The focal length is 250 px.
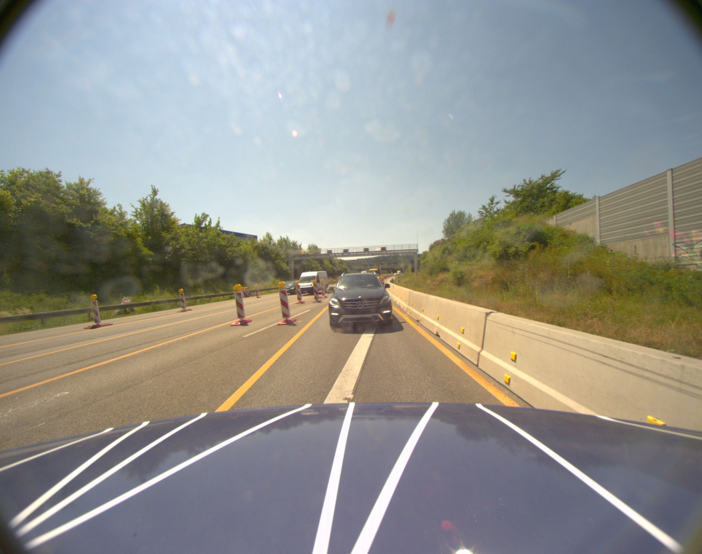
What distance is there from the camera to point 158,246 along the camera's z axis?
27.8 m

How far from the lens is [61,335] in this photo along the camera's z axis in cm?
1075

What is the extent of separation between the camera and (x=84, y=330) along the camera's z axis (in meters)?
11.8

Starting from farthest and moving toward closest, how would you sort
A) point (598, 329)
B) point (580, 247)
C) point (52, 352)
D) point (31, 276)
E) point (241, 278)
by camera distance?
1. point (241, 278)
2. point (31, 276)
3. point (580, 247)
4. point (52, 352)
5. point (598, 329)

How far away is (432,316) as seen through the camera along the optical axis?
6713mm

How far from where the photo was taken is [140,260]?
24.4 metres

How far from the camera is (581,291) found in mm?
9738

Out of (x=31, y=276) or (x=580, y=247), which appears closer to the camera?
(x=580, y=247)

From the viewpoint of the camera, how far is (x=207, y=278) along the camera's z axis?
107 ft

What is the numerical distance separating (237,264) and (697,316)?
41.0 meters

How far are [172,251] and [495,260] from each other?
31.3 metres

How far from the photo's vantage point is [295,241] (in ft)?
225

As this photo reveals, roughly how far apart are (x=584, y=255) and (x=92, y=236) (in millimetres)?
35179

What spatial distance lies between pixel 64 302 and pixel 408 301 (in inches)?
899

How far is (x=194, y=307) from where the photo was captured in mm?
20605

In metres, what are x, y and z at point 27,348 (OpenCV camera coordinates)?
(-10.99, 2.31, 8.33)

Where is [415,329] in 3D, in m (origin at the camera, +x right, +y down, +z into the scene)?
(1.94, 1.53, 7.65)

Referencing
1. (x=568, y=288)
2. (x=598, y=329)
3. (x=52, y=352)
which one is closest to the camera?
(x=598, y=329)

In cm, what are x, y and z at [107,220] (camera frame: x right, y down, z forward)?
(-2194, -533, 2210)

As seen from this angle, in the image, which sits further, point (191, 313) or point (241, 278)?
point (241, 278)

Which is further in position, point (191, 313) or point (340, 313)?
point (191, 313)

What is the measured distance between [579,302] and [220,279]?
36517mm

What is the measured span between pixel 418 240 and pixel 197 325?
4300 cm
